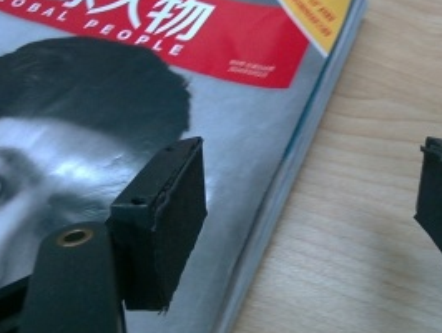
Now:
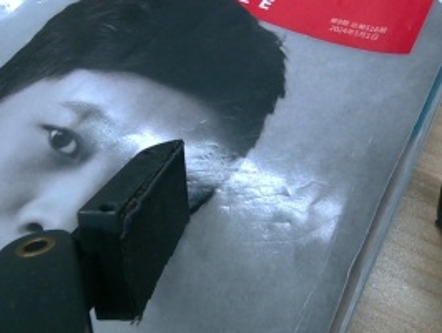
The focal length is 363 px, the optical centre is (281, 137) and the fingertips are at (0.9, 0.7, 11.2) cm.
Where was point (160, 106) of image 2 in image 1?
[80, 146]
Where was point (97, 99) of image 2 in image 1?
[20, 143]
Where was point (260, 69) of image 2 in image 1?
[169, 107]
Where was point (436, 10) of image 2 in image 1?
[310, 51]
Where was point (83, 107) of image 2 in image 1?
[8, 151]
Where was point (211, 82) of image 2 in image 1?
[127, 122]
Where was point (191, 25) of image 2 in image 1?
[110, 72]
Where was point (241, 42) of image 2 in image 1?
[154, 85]
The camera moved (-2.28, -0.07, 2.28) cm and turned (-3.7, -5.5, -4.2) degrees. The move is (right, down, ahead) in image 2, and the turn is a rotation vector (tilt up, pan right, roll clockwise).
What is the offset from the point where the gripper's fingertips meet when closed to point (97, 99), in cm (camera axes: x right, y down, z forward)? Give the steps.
Same point in image 1: (20, 143)
Lens distortion: small
Without the rotation = (20, 143) rotated by (3.7, 5.5, 4.2) degrees = (70, 103)
Parallax in x = 70 − 97 = -27 px
Pixels from centre = 70 − 281 = -211 px
Depth = (focal length × move right − pixels from centre × move ahead) / parallax = (363 × (-2.28) − (-211) × 2.28) / (-27) = (-827.64 − (-481.08)) / (-27) = -346.56 / (-27) = 12.8 cm
Right of the camera = (x − centre x) × depth / focal length = (97 − 281) × 12.8 / 363 = -6.5 cm
Down from the camera = (y − centre y) × depth / focal length = (99 − 137) × 12.8 / 363 = -1.3 cm
Offset = (right, down, depth) − fingertips = (-6.5, -1.3, 12.8) − (0.9, 0.7, 11.2) = (-7.4, -2.0, 1.6) cm
Would the fingertips close on that exact spot? no
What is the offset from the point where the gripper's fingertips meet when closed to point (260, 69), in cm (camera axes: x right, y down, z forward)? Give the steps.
Same point in image 1: (169, 107)
Lens distortion: small
Without the rotation = (169, 107) rotated by (3.7, 5.5, 4.2) degrees = (209, 78)
Parallax in x = 209 − 260 = -51 px
Pixels from centre = 209 − 281 = -72 px
Depth = (focal length × move right − pixels from centre × move ahead) / parallax = (363 × (-2.28) − (-72) × 2.28) / (-51) = (-827.64 − (-164.16)) / (-51) = -663.48 / (-51) = 13.0 cm
Right of the camera = (x − centre x) × depth / focal length = (260 − 281) × 13.0 / 363 = -0.8 cm
Down from the camera = (y − centre y) × depth / focal length = (69 − 137) × 13.0 / 363 = -2.4 cm
Offset = (right, down, depth) − fingertips = (-0.8, -2.4, 13.0) − (0.9, 0.7, 11.2) = (-1.7, -3.1, 1.8) cm
Would the fingertips close on that exact spot? no
